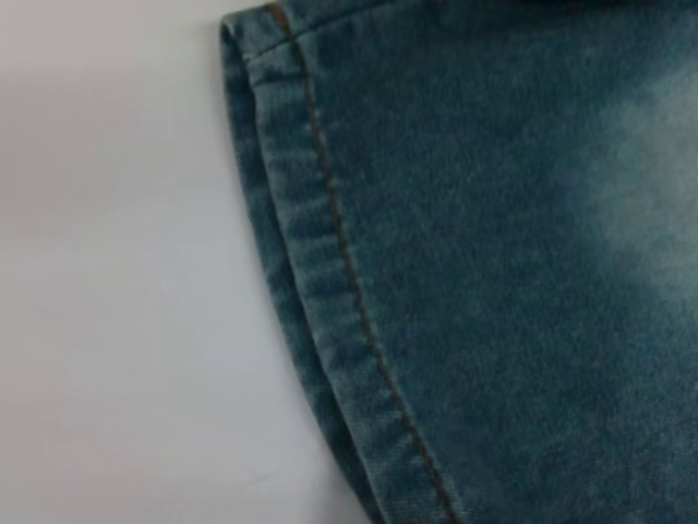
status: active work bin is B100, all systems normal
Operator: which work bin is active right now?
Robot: bin B100
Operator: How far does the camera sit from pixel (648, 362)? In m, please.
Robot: 0.188 m
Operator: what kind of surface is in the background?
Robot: a plain white surface
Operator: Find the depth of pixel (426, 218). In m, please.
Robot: 0.193 m
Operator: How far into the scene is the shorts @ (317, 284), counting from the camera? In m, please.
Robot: 0.193 m
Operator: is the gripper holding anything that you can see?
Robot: no gripper is clearly visible, so i can't see it holding anything.
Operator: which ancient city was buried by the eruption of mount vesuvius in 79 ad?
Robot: pompeii
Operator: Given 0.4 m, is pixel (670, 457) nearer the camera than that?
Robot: yes
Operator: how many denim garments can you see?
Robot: there is one denim garment in view.
